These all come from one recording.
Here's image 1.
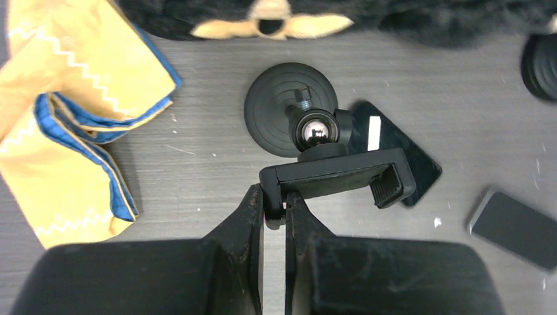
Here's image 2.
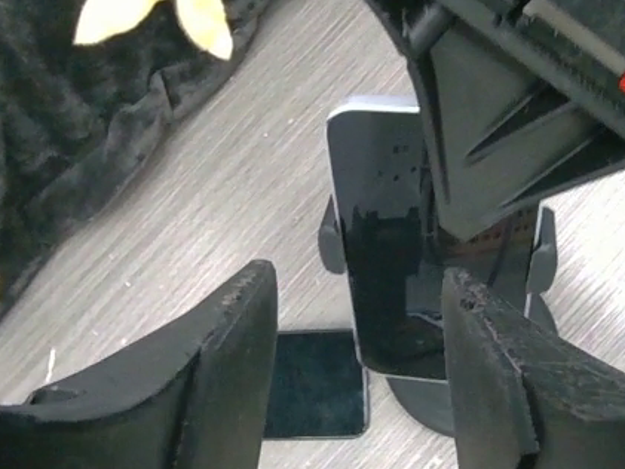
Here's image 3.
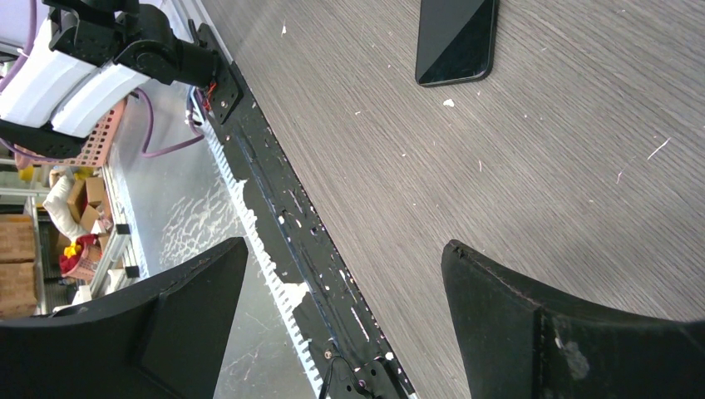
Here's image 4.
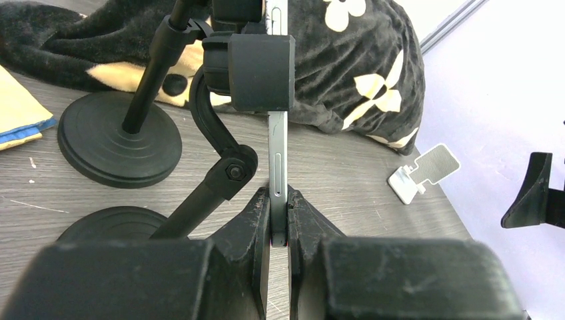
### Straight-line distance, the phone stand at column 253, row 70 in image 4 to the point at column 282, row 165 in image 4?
~1.6 inches

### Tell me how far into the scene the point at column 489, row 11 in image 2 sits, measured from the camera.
~5.3 inches

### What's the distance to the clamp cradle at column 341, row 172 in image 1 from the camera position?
~5.3 inches

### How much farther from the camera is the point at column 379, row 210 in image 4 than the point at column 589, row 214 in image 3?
10.9 inches

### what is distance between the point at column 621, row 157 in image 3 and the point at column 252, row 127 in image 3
~17.2 inches

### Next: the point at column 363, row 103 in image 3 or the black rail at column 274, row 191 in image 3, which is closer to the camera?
the point at column 363, row 103 in image 3

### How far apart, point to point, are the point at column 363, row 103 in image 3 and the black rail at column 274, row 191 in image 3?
~6.9 inches

